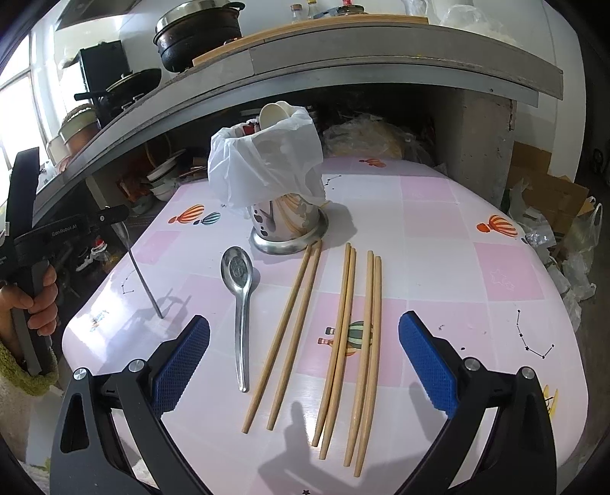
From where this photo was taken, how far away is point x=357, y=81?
0.332 meters.

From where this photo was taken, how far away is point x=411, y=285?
0.241 meters.

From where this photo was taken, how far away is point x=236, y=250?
0.285 meters.

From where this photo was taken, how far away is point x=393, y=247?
0.287 meters.

